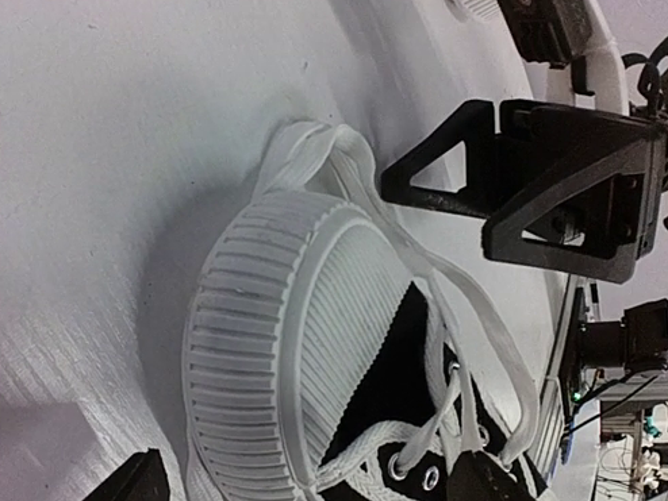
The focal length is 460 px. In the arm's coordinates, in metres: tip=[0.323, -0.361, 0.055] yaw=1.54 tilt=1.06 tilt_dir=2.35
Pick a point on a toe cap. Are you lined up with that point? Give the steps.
Toe cap: pixel (300, 332)
Spot straight below the gripper: (255, 460)
Offset right in the picture ≈ 0.002 m
Offset up in the picture ≈ 0.033 m
Picture right, in the arm's axes = (cos(yaw), sin(yaw)) = (cos(1.54), sin(1.54)) = (0.031, 1.000)
Picture up, in the arm's axes = (-sin(yaw), cos(yaw)) = (-1.000, 0.031)
Move = offset right × picture right + offset up × picture up = 0.002 × (0.031, 1.000) + 0.033 × (-1.000, 0.031) = (-0.033, 0.003) m
Target = tip + move = (0.323, -0.361) + (-0.033, 0.003) = (0.290, -0.358) m
Distance to move = √((-0.033)² + 0.003²) = 0.033 m
Lined up (within 0.02 m)? 0.033 ≥ 0.02, so no
